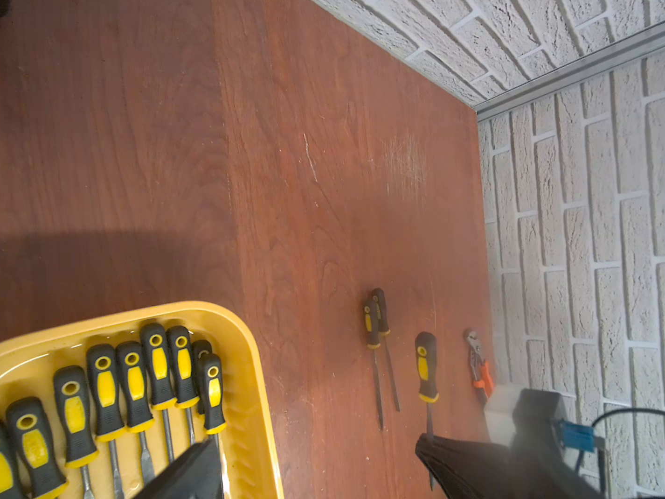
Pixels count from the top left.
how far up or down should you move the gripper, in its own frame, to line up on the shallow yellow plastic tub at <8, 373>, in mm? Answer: down: 51
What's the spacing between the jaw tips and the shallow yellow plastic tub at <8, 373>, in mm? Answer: 241
